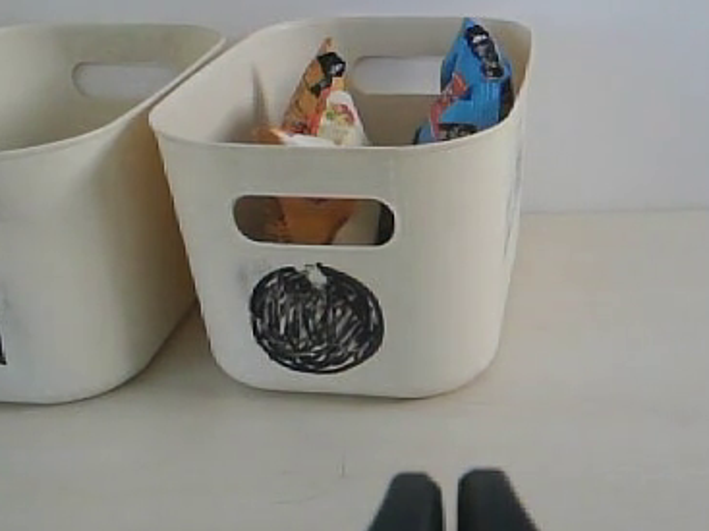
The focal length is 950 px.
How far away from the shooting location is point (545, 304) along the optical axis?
575mm

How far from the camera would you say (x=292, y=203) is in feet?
1.547

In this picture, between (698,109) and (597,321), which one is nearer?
(597,321)

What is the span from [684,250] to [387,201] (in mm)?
284

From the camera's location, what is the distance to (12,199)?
454mm

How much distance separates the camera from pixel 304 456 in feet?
1.518

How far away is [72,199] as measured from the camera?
46.0 cm

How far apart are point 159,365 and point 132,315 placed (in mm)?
49

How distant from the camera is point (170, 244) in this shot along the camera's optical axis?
20.73 inches

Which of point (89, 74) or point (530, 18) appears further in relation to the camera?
point (89, 74)

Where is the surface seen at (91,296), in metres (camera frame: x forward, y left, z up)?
(0.490, 0.129, -0.016)

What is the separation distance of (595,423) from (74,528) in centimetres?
24.6

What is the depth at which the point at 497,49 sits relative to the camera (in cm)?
57.2

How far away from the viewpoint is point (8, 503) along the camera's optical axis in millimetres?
455

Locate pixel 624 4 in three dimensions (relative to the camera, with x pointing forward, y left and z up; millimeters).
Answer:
(615, -177, 171)

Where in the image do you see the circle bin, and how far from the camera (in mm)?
[441,228], 439 mm

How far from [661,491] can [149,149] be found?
0.295m
